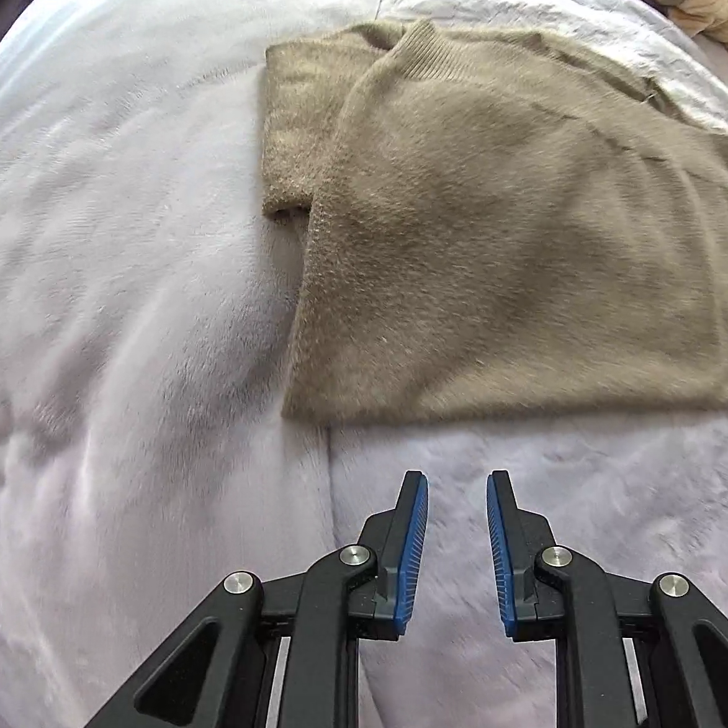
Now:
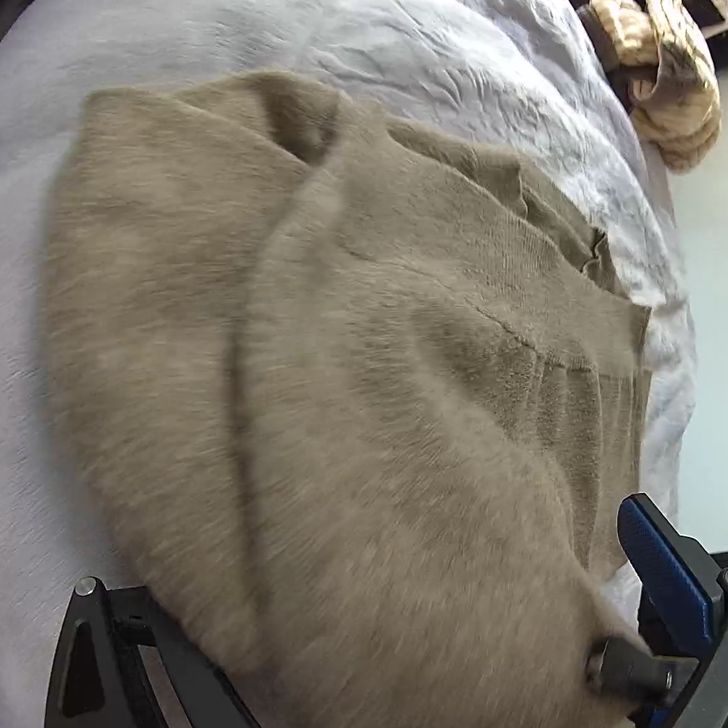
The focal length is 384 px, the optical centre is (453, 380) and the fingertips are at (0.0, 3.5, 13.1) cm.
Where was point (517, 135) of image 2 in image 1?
[542, 27]
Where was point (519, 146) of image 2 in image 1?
[546, 32]
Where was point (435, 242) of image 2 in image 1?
[476, 70]
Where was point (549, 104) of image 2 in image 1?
[561, 7]
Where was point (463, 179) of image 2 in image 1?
[497, 44]
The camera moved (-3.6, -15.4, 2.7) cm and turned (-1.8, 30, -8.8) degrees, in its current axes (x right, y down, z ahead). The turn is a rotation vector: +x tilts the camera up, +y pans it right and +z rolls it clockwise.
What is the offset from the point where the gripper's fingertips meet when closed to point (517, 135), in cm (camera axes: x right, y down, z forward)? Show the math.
Match in image 1: (542, 27)
Lens distortion: too large to triangulate
Depth ≈ 20.5 cm
Right of the camera ≈ 4.1 cm
Down from the camera ≈ -15.5 cm
Offset = (right, down, depth) − fingertips = (4.1, -15.5, 20.5) − (0.0, 3.5, 13.1) = (4.1, -19.0, 7.4) cm
Between the fingers? no
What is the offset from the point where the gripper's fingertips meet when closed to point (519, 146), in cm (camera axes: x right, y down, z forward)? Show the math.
Match in image 1: (546, 32)
Lens distortion: too large to triangulate
Depth ≈ 20.8 cm
Right of the camera ≈ 4.2 cm
Down from the camera ≈ -14.8 cm
Offset = (right, down, depth) − fingertips = (4.2, -14.8, 20.8) − (0.0, 3.5, 13.1) = (4.2, -18.3, 7.7) cm
Between the fingers? no
